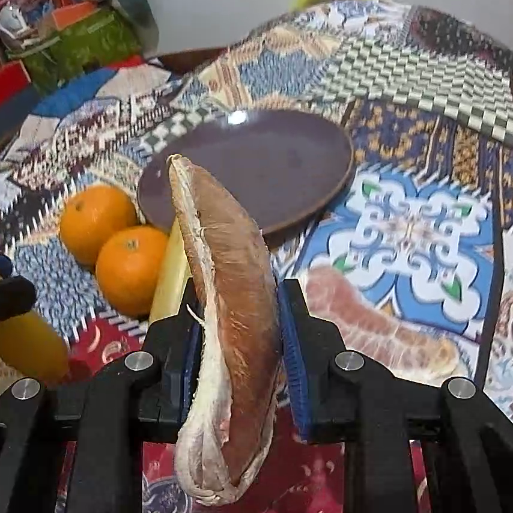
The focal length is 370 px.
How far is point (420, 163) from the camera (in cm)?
29.8
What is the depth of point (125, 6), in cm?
151.9
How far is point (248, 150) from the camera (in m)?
0.359
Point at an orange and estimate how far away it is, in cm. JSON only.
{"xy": [130, 259], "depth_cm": 23.5}
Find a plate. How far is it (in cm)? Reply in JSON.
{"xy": [284, 164], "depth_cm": 32.9}
